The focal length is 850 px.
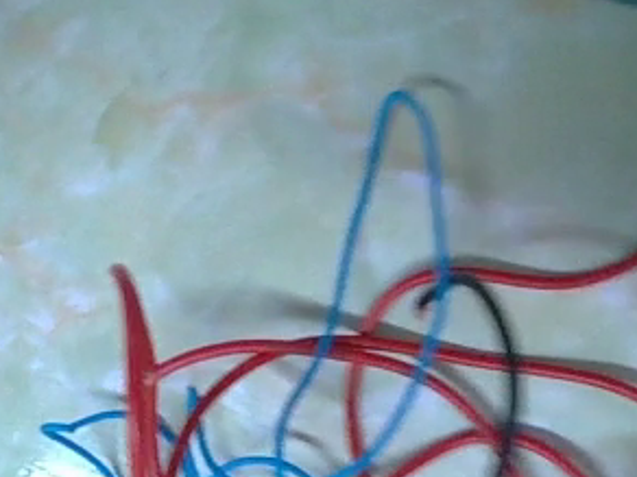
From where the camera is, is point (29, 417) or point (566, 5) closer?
point (566, 5)

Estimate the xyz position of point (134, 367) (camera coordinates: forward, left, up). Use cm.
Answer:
(22.1, 4.7, -3.3)

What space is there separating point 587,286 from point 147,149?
119mm

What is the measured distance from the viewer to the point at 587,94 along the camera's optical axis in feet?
0.663

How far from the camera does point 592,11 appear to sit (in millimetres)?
202

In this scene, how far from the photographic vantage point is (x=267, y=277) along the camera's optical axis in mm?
221

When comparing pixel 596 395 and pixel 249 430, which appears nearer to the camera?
pixel 596 395

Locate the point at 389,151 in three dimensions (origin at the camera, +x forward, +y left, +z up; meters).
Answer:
(0.214, -0.018, 0.022)

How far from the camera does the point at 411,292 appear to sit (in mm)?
212

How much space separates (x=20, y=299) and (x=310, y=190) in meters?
0.086

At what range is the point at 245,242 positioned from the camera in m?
0.222

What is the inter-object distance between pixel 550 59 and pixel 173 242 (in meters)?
0.108

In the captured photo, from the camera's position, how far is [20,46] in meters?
0.240

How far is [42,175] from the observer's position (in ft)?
0.778

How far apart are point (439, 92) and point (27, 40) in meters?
0.116

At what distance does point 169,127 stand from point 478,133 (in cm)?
8.2

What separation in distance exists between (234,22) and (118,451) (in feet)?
0.385

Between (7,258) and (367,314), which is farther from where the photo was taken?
(7,258)

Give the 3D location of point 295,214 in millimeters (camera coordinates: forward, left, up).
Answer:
(219, 6, 6)

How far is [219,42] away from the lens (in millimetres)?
226

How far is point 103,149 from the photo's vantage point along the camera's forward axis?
0.233 meters
